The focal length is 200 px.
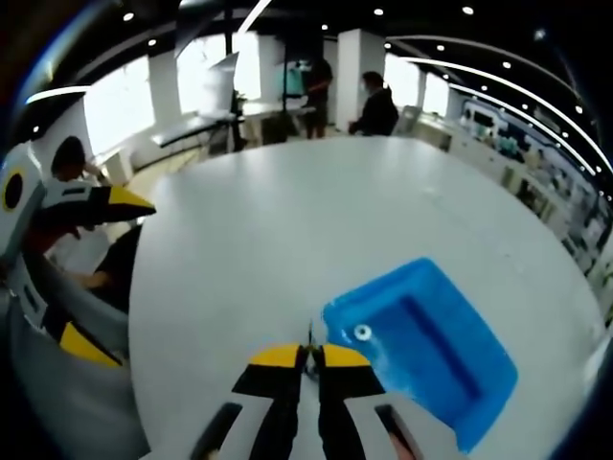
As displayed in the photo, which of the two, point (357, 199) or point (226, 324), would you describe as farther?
point (357, 199)

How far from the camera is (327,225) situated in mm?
302

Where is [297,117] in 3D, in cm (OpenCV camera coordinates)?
(-12.3, -134.3, 185.7)

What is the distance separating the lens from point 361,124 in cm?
146.6

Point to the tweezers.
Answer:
(311, 337)

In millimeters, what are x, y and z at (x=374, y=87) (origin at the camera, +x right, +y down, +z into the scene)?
(525, -1262, 1221)

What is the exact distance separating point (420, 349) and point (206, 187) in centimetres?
47.9

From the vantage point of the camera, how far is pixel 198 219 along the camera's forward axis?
0.313m

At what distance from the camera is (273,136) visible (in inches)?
83.70

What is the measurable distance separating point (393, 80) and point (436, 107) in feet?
5.425

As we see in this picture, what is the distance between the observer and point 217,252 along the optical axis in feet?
0.846

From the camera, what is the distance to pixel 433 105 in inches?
146.57

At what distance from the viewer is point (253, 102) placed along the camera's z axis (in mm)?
3129

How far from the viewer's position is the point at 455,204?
374mm

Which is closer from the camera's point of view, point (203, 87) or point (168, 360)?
point (168, 360)

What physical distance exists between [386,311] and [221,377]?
0.574ft

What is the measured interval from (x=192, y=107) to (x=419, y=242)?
4.136m

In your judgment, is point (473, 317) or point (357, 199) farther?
point (357, 199)
